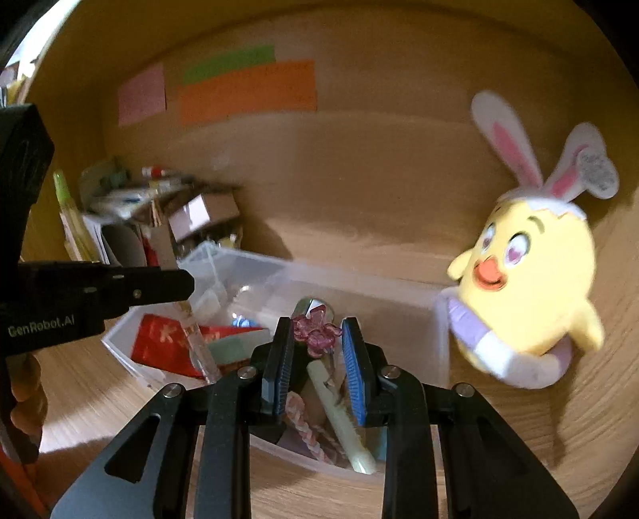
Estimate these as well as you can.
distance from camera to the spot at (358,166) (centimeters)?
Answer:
about 26.3 cm
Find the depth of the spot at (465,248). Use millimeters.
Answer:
about 272 mm
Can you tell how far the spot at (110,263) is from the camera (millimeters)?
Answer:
about 240 mm
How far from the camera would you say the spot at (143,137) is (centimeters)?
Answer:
about 30.9 cm
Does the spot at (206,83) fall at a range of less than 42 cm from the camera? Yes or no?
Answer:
yes
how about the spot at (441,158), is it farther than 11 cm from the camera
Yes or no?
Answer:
yes
